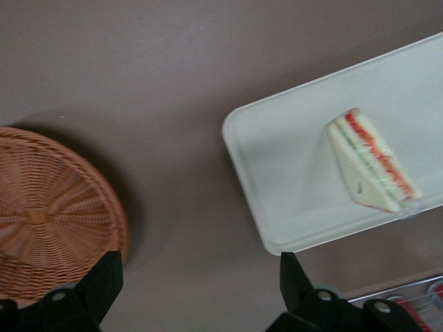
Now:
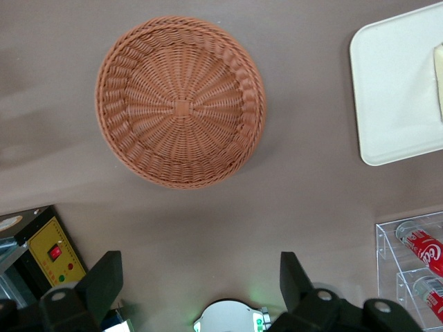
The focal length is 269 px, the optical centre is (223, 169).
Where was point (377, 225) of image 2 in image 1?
hidden
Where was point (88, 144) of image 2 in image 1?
out of view
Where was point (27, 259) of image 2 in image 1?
out of view
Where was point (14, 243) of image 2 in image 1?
out of view
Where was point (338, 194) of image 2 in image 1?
[250, 284]
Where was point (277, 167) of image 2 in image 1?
[171, 263]
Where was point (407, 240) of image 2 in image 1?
out of view
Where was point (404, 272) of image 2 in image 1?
out of view
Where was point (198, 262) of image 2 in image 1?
out of view
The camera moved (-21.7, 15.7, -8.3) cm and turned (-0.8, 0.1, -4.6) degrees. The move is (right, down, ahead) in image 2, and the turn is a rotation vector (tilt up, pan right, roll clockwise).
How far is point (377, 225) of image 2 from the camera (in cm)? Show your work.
Match in image 1: hidden, so can't triangulate
Depth by eye ≈ 61.0 cm
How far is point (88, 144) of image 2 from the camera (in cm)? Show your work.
Match in image 1: out of view, so can't triangulate
Depth by eye ≈ 54.2 cm
